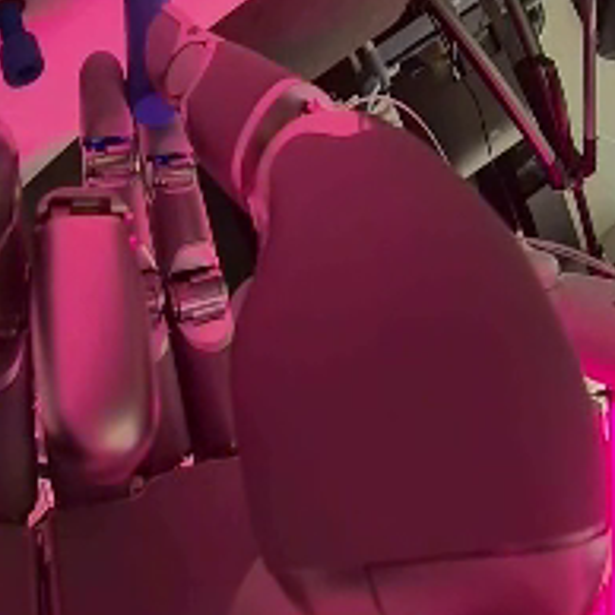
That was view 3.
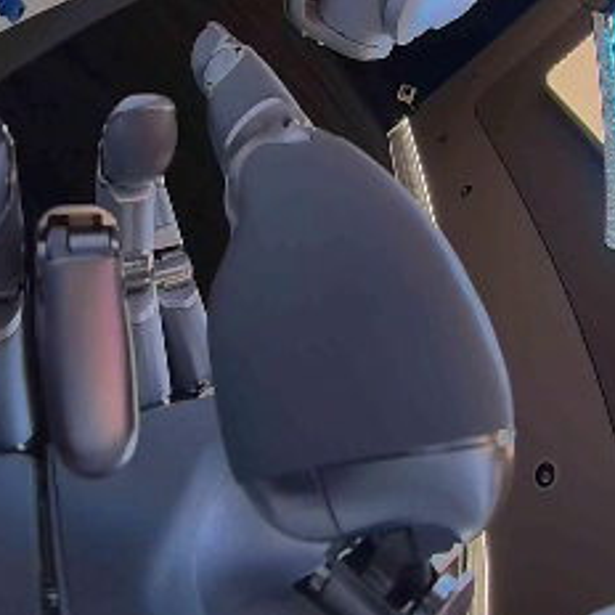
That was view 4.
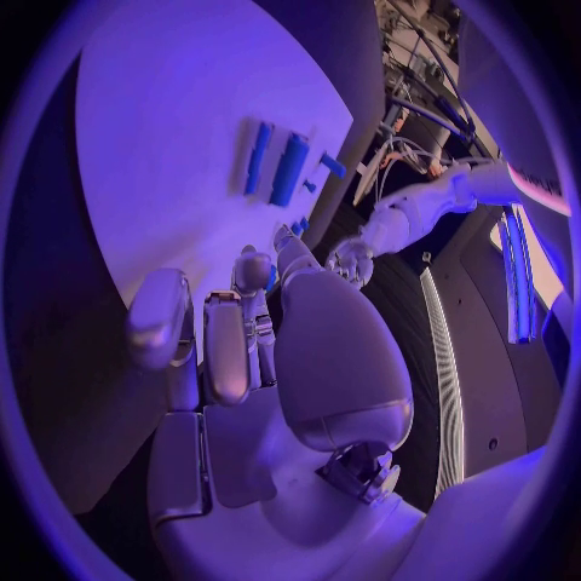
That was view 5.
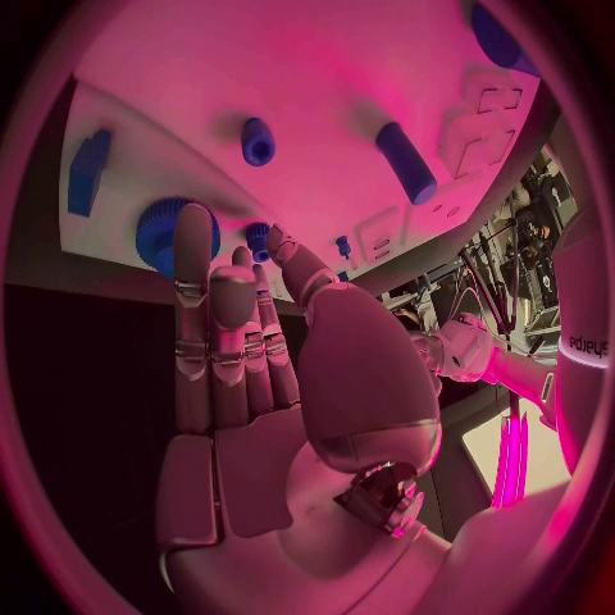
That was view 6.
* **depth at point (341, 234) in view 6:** 17.7 cm
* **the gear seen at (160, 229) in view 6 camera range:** 8.0 cm
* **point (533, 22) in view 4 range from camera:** 206.2 cm
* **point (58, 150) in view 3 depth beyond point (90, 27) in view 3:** 9.2 cm
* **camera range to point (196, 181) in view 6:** 7.7 cm
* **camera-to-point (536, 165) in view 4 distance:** 169.8 cm
